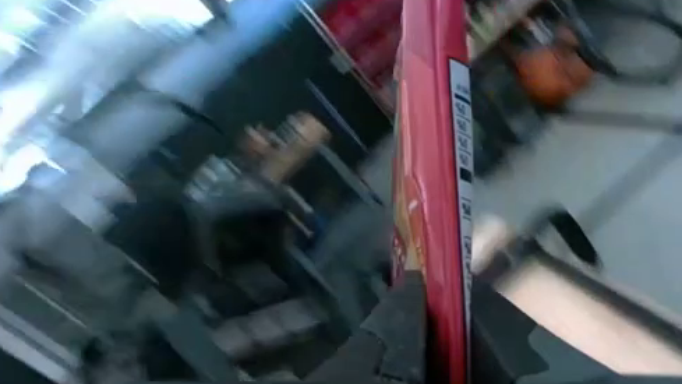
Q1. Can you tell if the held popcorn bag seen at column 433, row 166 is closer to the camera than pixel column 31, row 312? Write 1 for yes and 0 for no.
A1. 1

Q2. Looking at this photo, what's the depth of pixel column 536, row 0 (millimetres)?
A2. 2843 mm.

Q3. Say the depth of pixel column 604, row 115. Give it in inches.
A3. 95.1 in.

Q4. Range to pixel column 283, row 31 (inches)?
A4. 159.9 in.

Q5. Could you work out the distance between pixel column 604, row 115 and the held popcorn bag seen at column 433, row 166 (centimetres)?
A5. 279.0 cm.

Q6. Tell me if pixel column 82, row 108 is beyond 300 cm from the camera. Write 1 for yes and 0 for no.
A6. 1

